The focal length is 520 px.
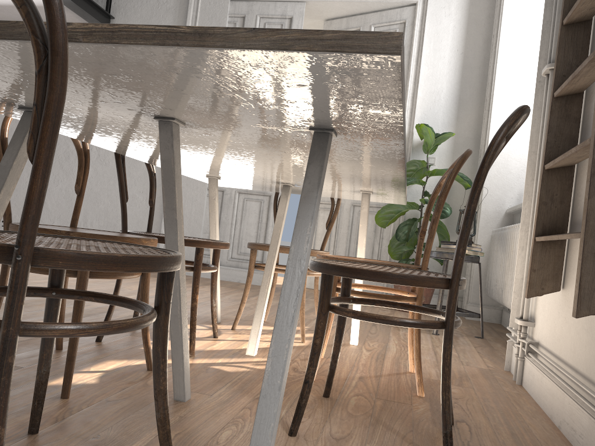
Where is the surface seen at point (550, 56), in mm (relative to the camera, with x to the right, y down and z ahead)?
(1108, -751, 2256)

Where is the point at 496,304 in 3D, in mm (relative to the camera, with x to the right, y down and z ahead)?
(1627, 631, 4212)

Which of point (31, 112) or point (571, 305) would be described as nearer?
point (31, 112)

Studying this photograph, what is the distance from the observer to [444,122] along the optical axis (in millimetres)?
4717

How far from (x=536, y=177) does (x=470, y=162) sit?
98.0 inches

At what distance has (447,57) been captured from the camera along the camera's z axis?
4738 mm

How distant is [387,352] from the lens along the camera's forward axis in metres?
2.51

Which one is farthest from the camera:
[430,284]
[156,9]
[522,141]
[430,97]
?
[156,9]

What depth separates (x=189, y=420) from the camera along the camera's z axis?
1341mm

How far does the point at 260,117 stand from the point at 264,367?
1158 millimetres

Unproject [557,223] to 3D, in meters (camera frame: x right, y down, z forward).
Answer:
(0.92, -0.01, 1.82)

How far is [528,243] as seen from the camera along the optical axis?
224 centimetres

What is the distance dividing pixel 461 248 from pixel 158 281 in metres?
0.72

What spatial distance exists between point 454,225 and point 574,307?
343 cm

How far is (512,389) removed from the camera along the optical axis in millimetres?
2066

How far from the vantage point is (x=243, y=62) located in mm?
746

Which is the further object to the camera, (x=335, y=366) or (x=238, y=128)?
(x=335, y=366)

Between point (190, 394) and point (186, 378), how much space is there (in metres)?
0.12

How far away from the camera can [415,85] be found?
477 centimetres

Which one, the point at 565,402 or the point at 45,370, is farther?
the point at 565,402

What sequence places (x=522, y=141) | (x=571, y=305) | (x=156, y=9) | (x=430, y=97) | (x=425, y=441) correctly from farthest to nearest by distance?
(x=156, y=9)
(x=430, y=97)
(x=522, y=141)
(x=571, y=305)
(x=425, y=441)

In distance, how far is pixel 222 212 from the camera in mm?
5147

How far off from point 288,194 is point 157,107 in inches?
51.9
